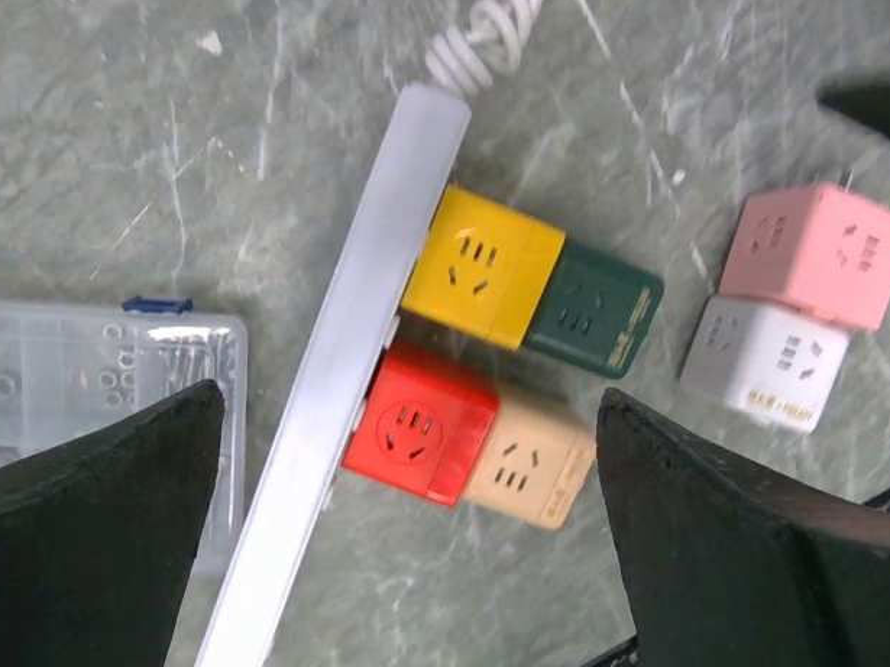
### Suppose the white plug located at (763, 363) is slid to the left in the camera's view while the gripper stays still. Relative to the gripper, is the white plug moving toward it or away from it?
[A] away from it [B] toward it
[B] toward it

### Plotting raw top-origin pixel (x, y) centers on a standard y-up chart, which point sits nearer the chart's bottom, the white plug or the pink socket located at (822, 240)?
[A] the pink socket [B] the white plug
[A] the pink socket

